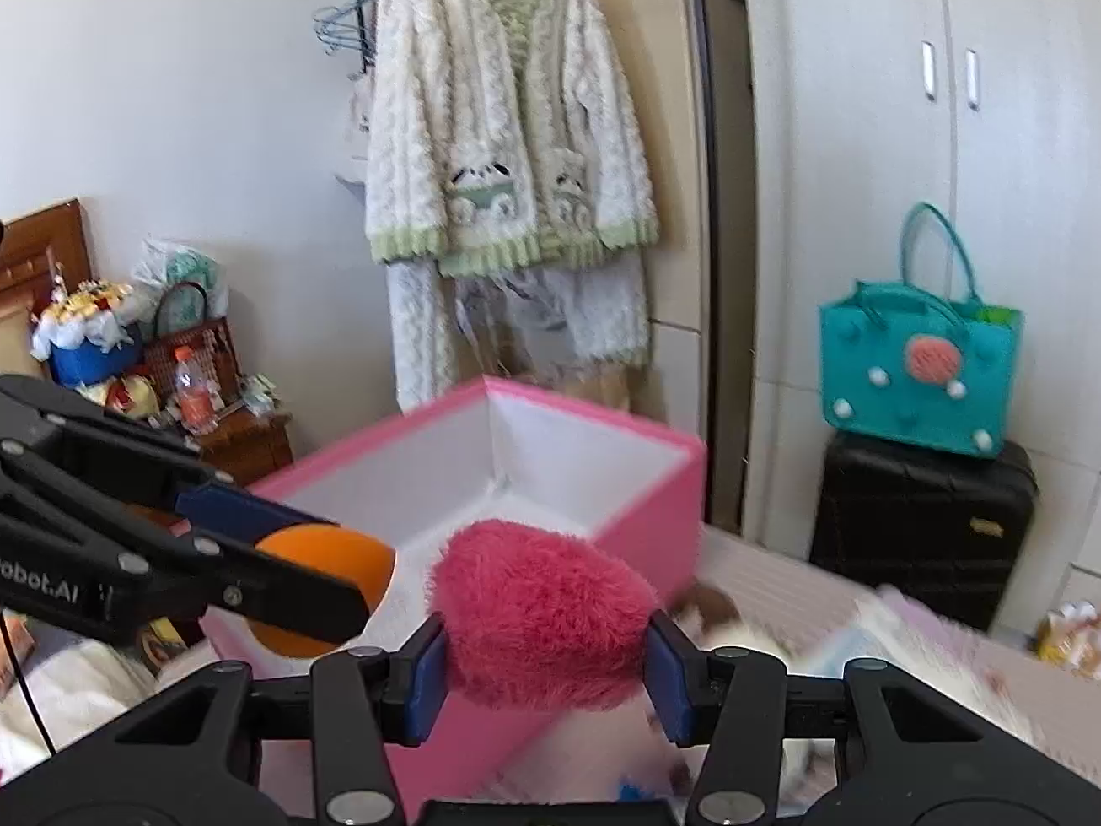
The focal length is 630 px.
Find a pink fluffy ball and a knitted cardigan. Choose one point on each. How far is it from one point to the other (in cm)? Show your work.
Pink fluffy ball: pixel (545, 618), depth ≈ 13.5 cm
Knitted cardigan: pixel (507, 157), depth ≈ 99.7 cm
Difference in the image plane ≈ 60.8 cm
Depth difference = 99.7 - 13.5 = 86.2 cm
Distance = √(difference in the image plane² + depth difference²) = √(60.8² + 86.2²) = 105.5 cm
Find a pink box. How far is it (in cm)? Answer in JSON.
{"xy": [507, 450], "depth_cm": 53.1}
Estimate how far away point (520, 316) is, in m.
1.638
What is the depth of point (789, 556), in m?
1.287
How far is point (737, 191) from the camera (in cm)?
109.2
